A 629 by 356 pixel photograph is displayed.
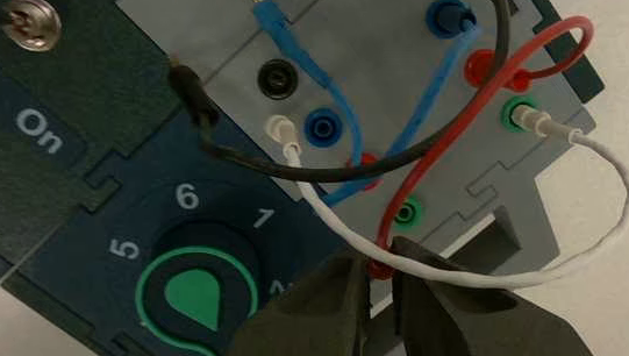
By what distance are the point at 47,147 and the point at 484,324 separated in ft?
0.513

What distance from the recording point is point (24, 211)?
0.600ft

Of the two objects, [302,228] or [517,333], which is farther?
[302,228]

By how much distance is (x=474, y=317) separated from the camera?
8.4 centimetres

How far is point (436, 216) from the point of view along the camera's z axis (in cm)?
18.9

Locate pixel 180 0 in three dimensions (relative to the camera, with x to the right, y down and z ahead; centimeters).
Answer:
(-4.2, -5.7, 16.0)

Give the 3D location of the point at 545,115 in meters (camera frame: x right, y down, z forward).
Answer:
(0.077, -0.021, 0.158)

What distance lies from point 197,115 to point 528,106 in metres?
0.113

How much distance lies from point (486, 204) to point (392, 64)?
0.066 metres

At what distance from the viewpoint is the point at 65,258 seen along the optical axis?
7.47 inches

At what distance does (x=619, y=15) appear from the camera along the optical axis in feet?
0.813

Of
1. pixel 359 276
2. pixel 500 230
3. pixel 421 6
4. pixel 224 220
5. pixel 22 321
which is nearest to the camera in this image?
pixel 359 276

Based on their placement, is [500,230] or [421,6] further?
[500,230]

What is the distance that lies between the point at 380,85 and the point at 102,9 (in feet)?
0.306

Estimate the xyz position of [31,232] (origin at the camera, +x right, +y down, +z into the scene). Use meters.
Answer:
(-0.102, 0.020, 0.186)

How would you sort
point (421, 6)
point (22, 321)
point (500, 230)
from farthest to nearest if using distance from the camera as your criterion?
1. point (22, 321)
2. point (500, 230)
3. point (421, 6)

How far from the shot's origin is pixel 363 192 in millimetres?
184

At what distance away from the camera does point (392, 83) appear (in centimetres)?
17.1

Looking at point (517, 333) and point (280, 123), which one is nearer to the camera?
point (517, 333)

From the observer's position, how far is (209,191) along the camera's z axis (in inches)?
7.18

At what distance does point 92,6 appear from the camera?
0.525ft

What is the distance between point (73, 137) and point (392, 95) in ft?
0.363

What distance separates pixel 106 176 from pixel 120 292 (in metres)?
0.047
